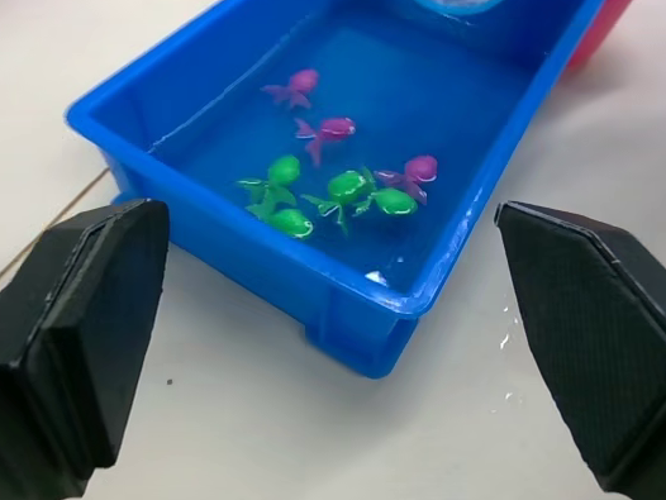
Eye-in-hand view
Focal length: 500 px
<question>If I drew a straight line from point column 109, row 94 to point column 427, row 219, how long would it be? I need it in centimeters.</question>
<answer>About 17.9cm.</answer>
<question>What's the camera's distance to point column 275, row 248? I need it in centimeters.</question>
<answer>About 19.9cm.</answer>
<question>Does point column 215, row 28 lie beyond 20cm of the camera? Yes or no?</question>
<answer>Yes.</answer>
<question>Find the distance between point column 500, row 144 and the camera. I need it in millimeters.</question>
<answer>About 240mm.</answer>
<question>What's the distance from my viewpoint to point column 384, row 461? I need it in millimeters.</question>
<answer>About 230mm.</answer>
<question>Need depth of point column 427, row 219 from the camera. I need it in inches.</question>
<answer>About 11.1in.</answer>
